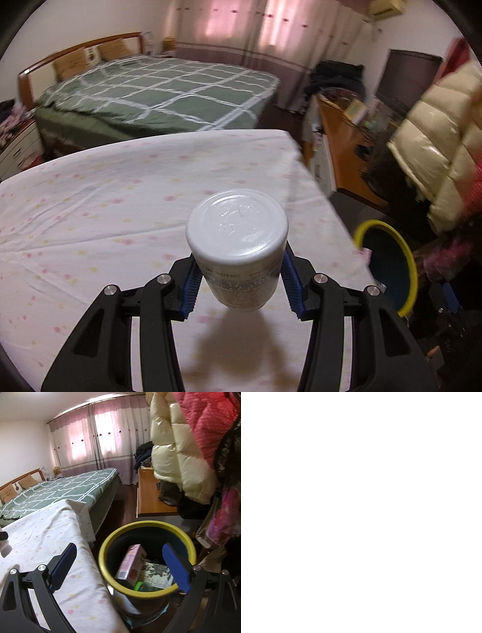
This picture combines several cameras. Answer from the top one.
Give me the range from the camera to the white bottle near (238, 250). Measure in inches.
Around 2.9 inches.

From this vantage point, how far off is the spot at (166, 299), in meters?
It's about 0.066 meters away.

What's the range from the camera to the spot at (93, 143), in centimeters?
I'd say 70.8 centimeters.

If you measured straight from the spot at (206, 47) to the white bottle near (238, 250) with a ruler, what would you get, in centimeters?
They're about 325.3 centimeters apart.

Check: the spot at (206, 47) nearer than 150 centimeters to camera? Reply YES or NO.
NO

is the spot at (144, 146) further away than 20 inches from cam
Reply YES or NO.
NO

